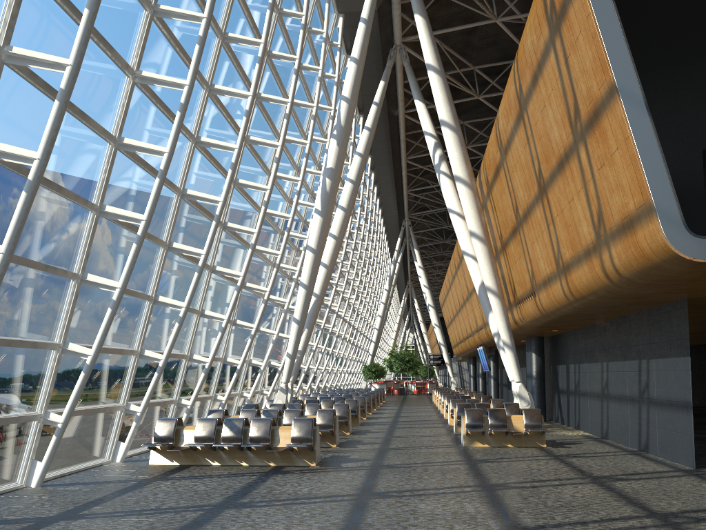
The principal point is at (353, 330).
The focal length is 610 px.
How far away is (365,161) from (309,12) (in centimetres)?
572

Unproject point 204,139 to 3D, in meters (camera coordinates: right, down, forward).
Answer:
(-3.02, -3.90, 12.36)

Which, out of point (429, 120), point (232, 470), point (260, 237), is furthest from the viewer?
point (429, 120)

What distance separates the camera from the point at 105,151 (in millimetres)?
9518

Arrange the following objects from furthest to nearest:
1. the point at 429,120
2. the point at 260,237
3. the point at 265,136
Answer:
the point at 429,120
the point at 260,237
the point at 265,136

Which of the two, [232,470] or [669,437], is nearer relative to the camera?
[232,470]

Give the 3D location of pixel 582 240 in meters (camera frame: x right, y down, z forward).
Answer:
(3.97, -1.57, 10.52)

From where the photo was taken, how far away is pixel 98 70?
8.87m

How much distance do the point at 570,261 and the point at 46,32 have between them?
362 inches

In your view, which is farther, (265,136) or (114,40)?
(265,136)

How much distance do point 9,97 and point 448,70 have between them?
89.6 feet

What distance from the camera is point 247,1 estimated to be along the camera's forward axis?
44.0 feet

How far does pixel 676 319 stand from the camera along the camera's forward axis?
449 inches

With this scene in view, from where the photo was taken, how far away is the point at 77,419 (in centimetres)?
1062

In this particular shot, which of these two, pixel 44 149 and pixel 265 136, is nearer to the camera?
pixel 44 149

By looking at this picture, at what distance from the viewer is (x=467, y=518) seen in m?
7.15

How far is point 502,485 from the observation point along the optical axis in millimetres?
9267

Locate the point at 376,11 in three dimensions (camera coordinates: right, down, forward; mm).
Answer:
(788, -10895, 20737)

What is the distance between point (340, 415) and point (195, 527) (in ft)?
35.2

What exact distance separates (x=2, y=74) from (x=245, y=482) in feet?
21.1

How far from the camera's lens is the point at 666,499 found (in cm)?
813

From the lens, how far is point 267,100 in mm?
15121

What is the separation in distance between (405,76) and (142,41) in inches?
921
